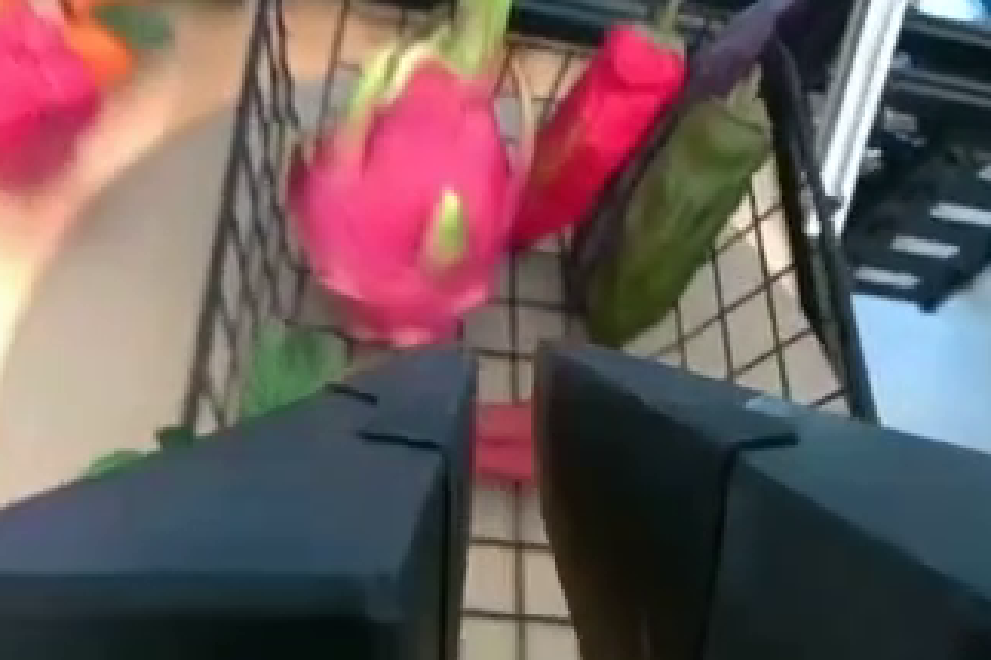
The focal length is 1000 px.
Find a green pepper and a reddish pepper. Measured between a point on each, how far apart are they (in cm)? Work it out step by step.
Green pepper: pixel (691, 191), depth ≈ 40.9 cm
Reddish pepper: pixel (624, 90), depth ≈ 42.1 cm
Difference in the image plane ≈ 5.0 cm
Depth difference = 42.1 − 40.9 = 1.2 cm
Straight-line distance = √(difference in the image plane² + depth difference²) = √(5.0² + 1.2²) = 5.1 cm
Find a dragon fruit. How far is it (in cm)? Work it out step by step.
Location: (403, 188)
Edges: (366, 70), (520, 183)
Apparent size = √((520 − 366)² + (183 − 70)²) = 191 px
True size ≈ 7.7 cm
Depth = focal length × true size / apparent size = 1000 × 7.7 / 191 = 40.3 cm
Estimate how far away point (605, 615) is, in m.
0.08
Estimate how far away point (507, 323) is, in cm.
46.7
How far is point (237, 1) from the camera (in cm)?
54.8
